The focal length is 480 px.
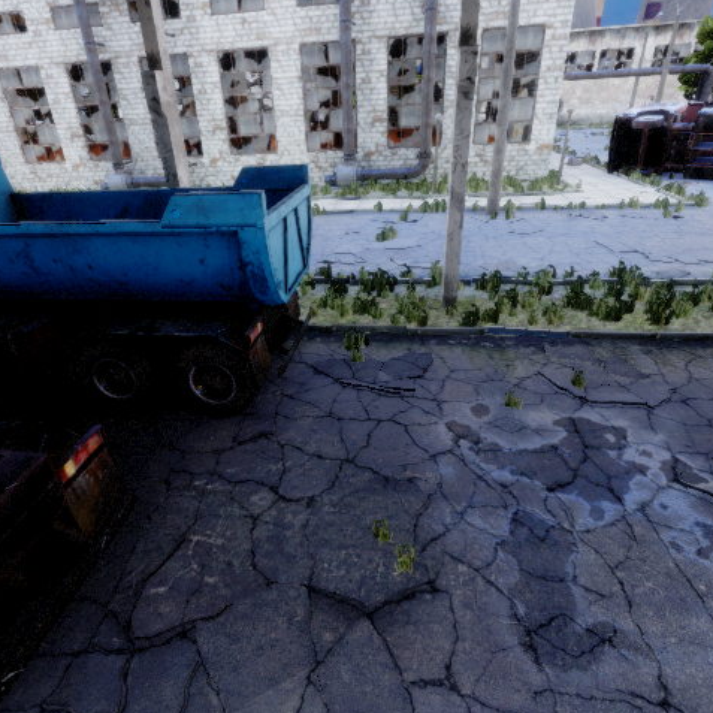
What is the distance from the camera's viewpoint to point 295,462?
246 inches

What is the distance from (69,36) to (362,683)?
33328 mm

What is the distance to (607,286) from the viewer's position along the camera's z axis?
1174 cm

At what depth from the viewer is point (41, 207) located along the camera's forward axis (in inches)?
337

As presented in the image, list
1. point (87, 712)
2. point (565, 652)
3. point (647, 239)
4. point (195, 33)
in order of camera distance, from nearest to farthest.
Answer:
point (87, 712) → point (565, 652) → point (647, 239) → point (195, 33)

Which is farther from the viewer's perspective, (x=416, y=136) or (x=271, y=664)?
(x=416, y=136)

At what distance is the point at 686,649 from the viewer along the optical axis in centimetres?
413

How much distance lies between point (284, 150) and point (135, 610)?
2673 centimetres

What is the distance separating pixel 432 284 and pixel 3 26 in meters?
47.2

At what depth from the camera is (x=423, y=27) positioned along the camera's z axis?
2373cm

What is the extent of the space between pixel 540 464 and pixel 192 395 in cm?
490

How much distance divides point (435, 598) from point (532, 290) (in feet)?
25.9

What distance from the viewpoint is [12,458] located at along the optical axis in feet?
12.5

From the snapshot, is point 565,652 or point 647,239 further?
point 647,239

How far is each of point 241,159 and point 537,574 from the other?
27681 millimetres

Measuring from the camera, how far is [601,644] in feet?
13.6

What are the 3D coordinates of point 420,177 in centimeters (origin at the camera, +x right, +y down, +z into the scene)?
(332, -948, 2572)

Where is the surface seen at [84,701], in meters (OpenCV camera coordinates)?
(-2.18, 2.76, 3.65)

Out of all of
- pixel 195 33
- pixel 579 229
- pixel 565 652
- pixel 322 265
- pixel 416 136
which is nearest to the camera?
pixel 565 652

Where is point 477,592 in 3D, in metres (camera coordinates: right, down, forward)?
(1.13, 2.23, 4.58)

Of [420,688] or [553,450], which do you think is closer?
[420,688]

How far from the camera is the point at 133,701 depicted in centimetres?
366

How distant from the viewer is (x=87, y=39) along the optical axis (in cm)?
2417
